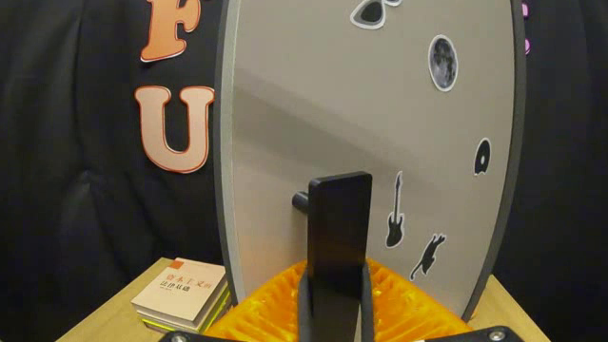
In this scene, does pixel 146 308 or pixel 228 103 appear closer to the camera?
pixel 228 103

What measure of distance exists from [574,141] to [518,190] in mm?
294

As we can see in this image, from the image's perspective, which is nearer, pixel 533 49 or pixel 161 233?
pixel 533 49

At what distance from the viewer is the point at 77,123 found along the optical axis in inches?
34.51

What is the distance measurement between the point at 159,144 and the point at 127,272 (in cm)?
60.3

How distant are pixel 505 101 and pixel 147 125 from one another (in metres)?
0.93

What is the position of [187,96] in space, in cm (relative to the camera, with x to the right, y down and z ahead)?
(-34.1, -23.7, 83.6)

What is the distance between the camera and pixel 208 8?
78.6 cm

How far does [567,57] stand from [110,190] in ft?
5.41

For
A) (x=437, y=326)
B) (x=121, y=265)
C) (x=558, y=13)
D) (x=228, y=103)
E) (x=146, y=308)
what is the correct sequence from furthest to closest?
(x=121, y=265) > (x=558, y=13) > (x=146, y=308) > (x=228, y=103) > (x=437, y=326)

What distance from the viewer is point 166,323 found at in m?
0.56

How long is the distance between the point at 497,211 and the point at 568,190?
78.8 centimetres

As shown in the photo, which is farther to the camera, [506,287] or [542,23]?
[506,287]

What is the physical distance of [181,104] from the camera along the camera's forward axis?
0.85 metres

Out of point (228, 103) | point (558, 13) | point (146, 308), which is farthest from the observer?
point (558, 13)

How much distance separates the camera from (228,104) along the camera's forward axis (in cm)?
14.3

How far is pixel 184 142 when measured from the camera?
870 mm

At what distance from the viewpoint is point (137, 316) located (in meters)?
0.64

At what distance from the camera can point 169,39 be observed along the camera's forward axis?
32.25 inches

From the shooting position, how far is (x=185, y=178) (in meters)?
0.91

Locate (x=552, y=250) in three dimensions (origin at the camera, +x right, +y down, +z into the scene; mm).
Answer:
(863, 367, 822)

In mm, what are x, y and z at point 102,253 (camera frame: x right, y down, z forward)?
(-740, 367, 932)

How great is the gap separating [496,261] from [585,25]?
1042 millimetres
